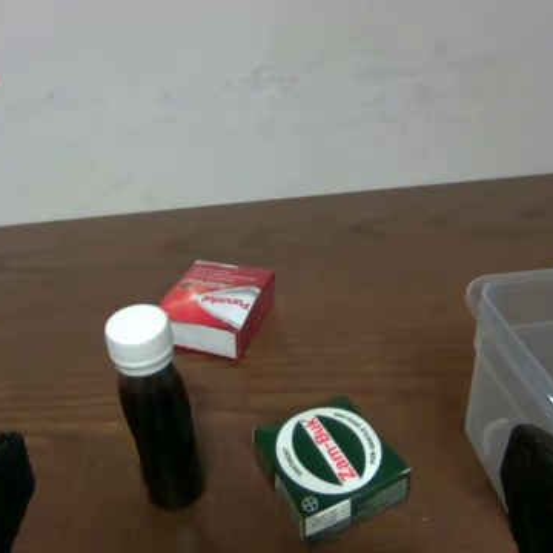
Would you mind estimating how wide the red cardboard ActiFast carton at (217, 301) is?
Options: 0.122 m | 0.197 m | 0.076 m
0.076 m
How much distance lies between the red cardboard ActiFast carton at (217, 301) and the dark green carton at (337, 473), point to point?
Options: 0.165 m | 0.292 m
0.165 m
